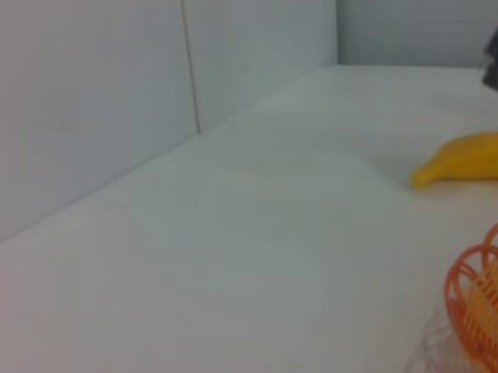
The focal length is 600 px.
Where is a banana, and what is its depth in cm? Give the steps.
Position in the image: (495, 155)
Opposite edges: (476, 134), (477, 178)
Size in the image = sqrt((477 - 476)^2 + (178 - 134)^2) = 44 px
Actual size: about 3.5 cm
Distance = focal length * actual size / size in the image = 600 * 3.5 / 44 = 47.7 cm
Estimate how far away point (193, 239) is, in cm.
44.0
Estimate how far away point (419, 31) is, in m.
0.842
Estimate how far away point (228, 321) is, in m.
0.346
